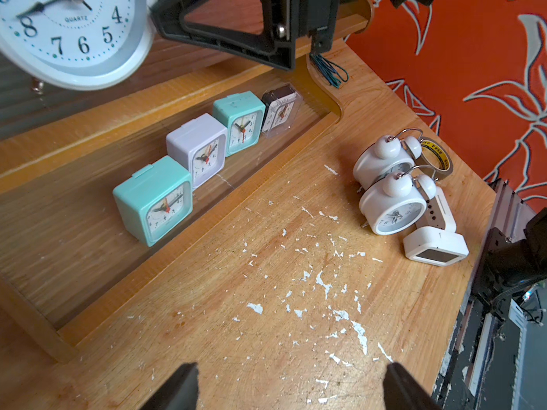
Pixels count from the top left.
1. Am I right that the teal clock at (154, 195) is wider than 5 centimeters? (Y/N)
Y
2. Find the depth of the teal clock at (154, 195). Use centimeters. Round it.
The depth is 22 centimeters.
